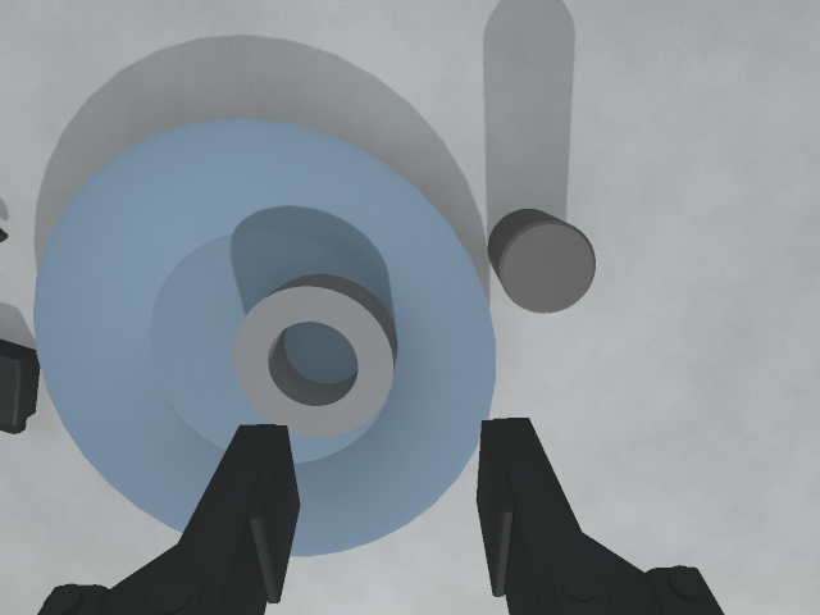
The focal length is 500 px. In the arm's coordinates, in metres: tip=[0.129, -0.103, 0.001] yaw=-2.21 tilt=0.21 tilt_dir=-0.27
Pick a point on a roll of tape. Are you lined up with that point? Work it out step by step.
Roll of tape: pixel (297, 391)
Going straight down, the gripper lands at: (408, 337)
Gap right in the picture ≈ -0.041 m
Gap up in the picture ≈ -0.018 m
Picture right, in the arm's axes = (cos(yaw), sin(yaw)) = (cos(-2.21), sin(-2.21)) = (-0.597, -0.803)
Picture up, in the arm's axes = (-sin(yaw), cos(yaw)) = (0.803, -0.597)
Move = gap right × picture right + gap up × picture up = -0.041 × (-0.597, -0.803) + (-0.018) × (0.803, -0.597) = (0.010, 0.044) m
Target = tip + move = (0.129, -0.103) + (0.010, 0.044) = (0.139, -0.059) m
Length of the move = √(0.010² + 0.044²) = 0.045 m
Lined up (within 0.02 m)? 0.045 ≥ 0.02, so no
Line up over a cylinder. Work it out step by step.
Cylinder: pixel (541, 260)
Going straight down, the gripper lands at: (408, 337)
Gap right in the picture ≈ 0.042 m
Gap up in the picture ≈ 0.035 m
Picture right, in the arm's axes = (cos(yaw), sin(yaw)) = (cos(-2.21), sin(-2.21)) = (-0.597, -0.803)
Picture up, in the arm's axes = (-sin(yaw), cos(yaw)) = (0.803, -0.597)
Move = gap right × picture right + gap up × picture up = 0.042 × (-0.597, -0.803) + 0.035 × (0.803, -0.597) = (0.003, -0.055) m
Target = tip + move = (0.129, -0.103) + (0.003, -0.055) = (0.132, -0.158) m
Length of the move = √(0.003² + (-0.055)²) = 0.055 m
Lined up before moving (within 0.02 m)? 0.055 ≥ 0.02, so no
